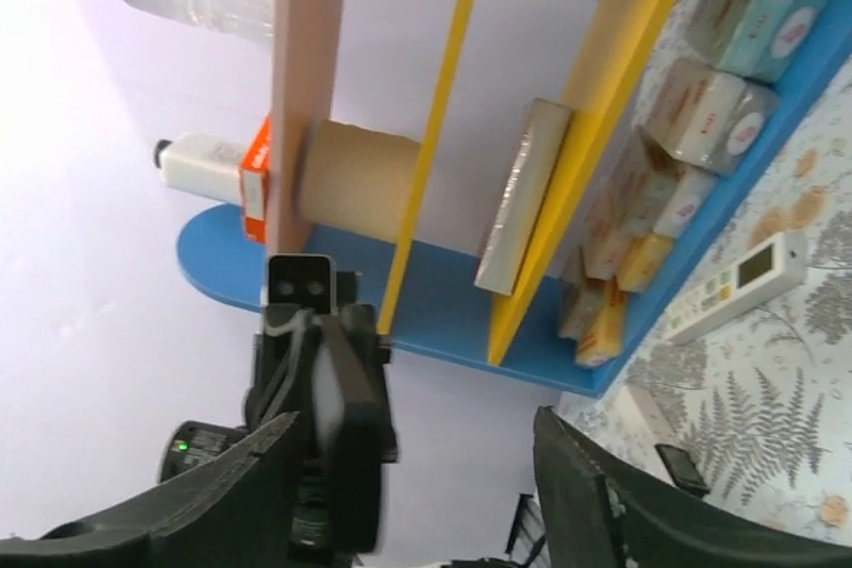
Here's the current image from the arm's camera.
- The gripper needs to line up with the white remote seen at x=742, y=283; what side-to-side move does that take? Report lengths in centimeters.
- 23.7cm to the right
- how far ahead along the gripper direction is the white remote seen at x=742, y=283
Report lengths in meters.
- 0.230m
